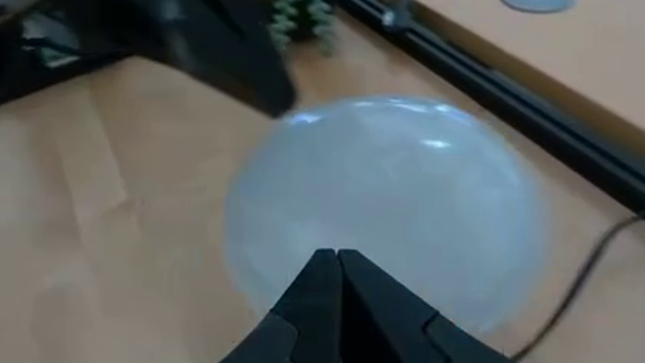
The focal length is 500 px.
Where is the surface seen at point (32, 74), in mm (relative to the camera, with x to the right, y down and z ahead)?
(-313, -116, 517)

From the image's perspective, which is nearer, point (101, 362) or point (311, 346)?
point (311, 346)

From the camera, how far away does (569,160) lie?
0.38m

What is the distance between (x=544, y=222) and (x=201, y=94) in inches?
12.98

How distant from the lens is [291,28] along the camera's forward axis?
508 millimetres

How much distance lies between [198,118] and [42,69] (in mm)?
202

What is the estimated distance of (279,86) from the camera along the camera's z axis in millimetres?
159

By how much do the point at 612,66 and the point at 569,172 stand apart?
14.6 centimetres

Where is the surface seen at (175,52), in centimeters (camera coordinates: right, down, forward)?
(-4.7, -4.1, 15.5)

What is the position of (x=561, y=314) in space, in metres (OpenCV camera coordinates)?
(0.140, 0.079, 0.303)

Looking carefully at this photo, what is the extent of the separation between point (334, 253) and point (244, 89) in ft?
0.25

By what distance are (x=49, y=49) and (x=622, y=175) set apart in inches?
21.63

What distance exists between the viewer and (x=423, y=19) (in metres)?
0.58

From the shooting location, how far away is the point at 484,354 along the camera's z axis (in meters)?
0.06

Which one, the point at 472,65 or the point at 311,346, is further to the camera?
the point at 472,65

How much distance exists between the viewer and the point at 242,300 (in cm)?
32.7

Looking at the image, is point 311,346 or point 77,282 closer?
point 311,346

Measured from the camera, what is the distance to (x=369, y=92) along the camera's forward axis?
1.546 ft

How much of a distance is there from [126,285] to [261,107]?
0.23 meters

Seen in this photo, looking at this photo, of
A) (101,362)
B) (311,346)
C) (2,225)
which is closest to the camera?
(311,346)

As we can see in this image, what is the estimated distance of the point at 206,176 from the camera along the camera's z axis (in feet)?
1.35

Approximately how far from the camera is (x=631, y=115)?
16.25 inches

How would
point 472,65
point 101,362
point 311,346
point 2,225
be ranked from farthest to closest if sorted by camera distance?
point 472,65
point 2,225
point 101,362
point 311,346
